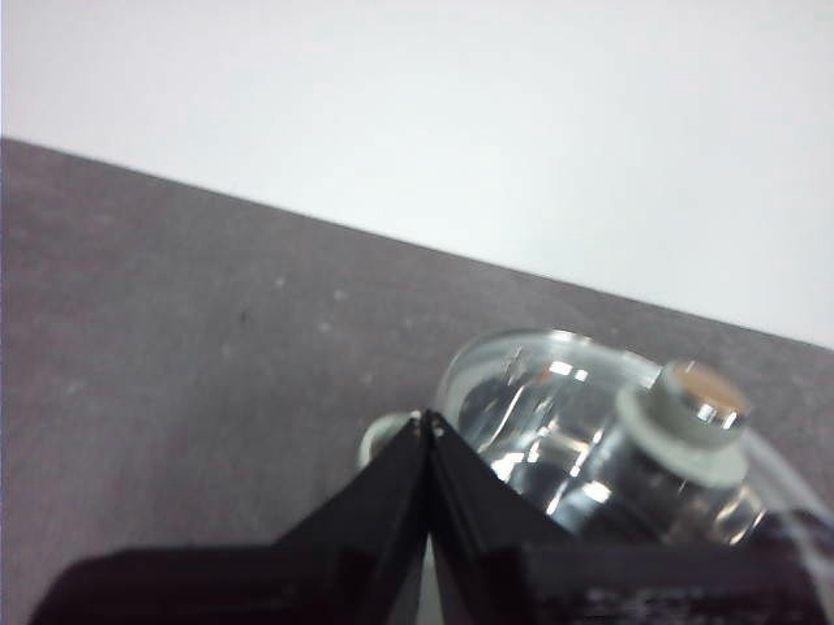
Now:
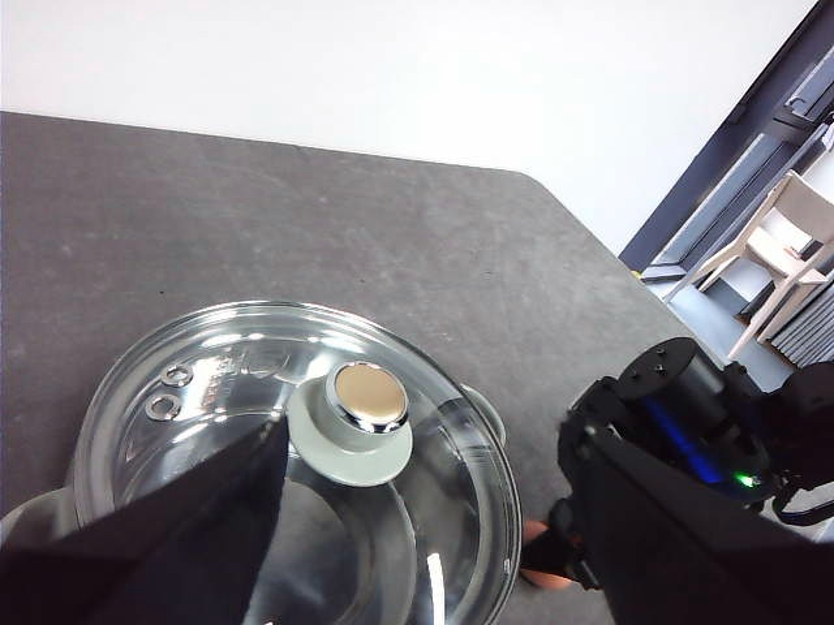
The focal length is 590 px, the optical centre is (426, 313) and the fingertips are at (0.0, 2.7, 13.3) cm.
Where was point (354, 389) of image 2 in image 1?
[691, 379]
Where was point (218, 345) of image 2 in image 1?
[550, 372]
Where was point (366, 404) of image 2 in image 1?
[706, 397]
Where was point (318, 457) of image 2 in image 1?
[650, 442]
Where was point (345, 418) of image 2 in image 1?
[682, 405]
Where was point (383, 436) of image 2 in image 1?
[722, 431]
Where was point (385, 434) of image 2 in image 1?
[721, 431]
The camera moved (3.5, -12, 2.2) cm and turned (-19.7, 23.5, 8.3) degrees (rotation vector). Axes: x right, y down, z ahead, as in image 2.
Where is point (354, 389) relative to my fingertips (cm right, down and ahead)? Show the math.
Match in image 1: (691, 379)
Lens distortion: small
With the camera's turn undone = (691, 379) rotated by (19.7, -23.5, -8.3) degrees = (427, 154)
Disparity in y = 154 − 389 = -235 px
Pixels from centre = 154 − 313 = -159 px
Depth = (focal length × move down − pixels from centre × move ahead) ÷ disparity = (590 × (-12) − (-159) × 2.2) ÷ (-235) = (-7080 − (-349.8)) ÷ (-235) = -6730.2 ÷ (-235) = 28.6 cm
Right of the camera = (x − centre x) × depth ÷ focal length = (354 − 426) × 28.6 ÷ 590 = -3.5 cm
Down from the camera = (y − centre y) × depth ÷ focal length = (389 − 313) × 28.6 ÷ 590 = 3.7 cm
Offset = (right, down, depth) − fingertips = (-3.5, 3.7, 28.6) − (0.0, 2.7, 13.3) = (-3.5, 1.0, 15.3) cm
If I closed now, would that point be between the fingertips? no
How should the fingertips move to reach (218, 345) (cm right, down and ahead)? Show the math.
Match in image 1: (550, 372)
Lens distortion: small
With the camera's turn undone = (550, 372) rotated by (19.7, -23.5, -8.3) degrees = (295, 163)
Disparity in y = 163 − 345 = -182 px
Pixels from centre = 163 − 313 = -150 px
Depth = (focal length × move down − pixels from centre × move ahead) ÷ disparity = (590 × (-12) − (-150) × 2.2) ÷ (-182) = (-7080 − (-330)) ÷ (-182) = -6750 ÷ (-182) = 37.1 cm
Right of the camera = (x − centre x) × depth ÷ focal length = (218 − 426) × 37.1 ÷ 590 = -13.1 cm
Down from the camera = (y − centre y) × depth ÷ focal length = (345 − 313) × 37.1 ÷ 590 = 2.0 cm
Offset = (right, down, depth) − fingertips = (-13.1, 2.0, 37.1) − (0.0, 2.7, 13.3) = (-13.1, -0.7, 23.8) cm
If I closed now, would that point be between the fingertips? no
